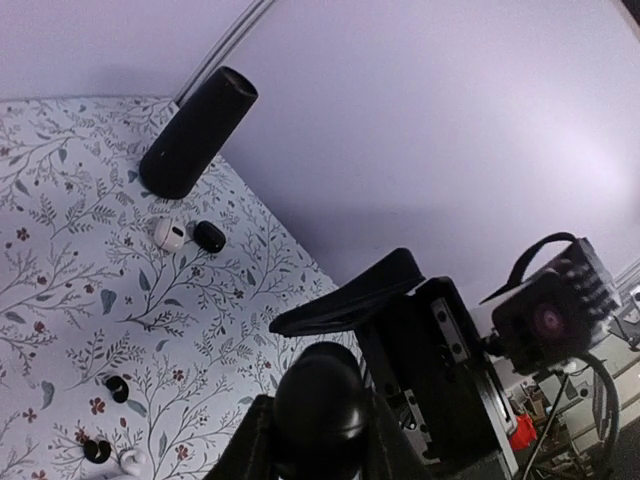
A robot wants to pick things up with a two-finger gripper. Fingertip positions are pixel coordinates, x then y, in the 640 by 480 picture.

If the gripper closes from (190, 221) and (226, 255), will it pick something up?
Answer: Yes

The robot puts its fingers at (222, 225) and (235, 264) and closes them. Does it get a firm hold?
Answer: No

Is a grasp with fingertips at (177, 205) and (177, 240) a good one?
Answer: No

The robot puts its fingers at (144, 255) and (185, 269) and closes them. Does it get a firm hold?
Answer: No

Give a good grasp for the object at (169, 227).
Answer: [[147, 230], [185, 245]]

